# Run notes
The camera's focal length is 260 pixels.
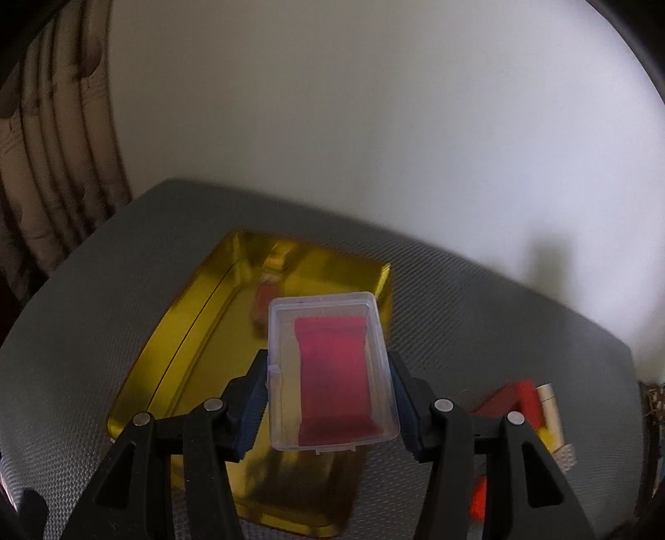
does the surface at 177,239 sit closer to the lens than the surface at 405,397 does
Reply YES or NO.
NO

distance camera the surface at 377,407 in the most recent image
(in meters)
The camera is 0.091 metres from the surface at 377,407 in the most recent image.

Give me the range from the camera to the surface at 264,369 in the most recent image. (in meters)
Looks like 0.099 metres.

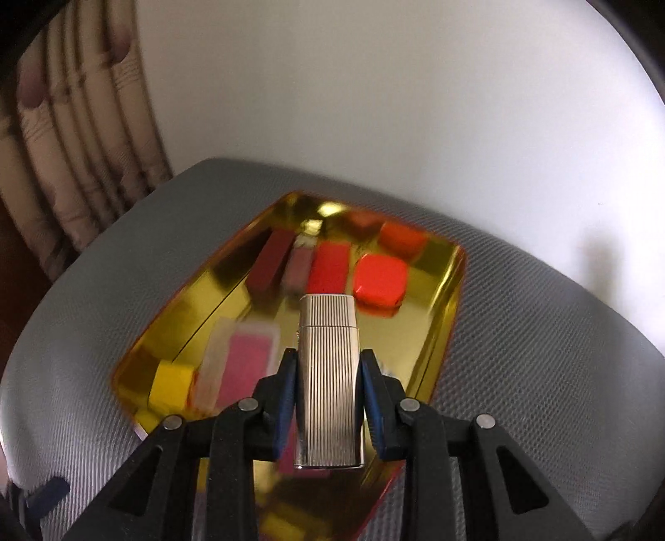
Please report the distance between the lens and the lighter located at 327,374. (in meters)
Maybe 0.100 metres.

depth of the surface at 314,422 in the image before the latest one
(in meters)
0.088 metres or so.

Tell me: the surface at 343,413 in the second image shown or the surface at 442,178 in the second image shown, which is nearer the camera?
The surface at 343,413 in the second image shown, it seems.

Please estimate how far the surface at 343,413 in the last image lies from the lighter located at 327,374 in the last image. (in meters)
Approximately 0.017 metres.

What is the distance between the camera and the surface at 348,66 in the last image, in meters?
About 0.231 metres.

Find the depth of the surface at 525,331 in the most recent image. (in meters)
The depth is 0.208 metres.

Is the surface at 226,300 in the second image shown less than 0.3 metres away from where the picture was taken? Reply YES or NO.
YES

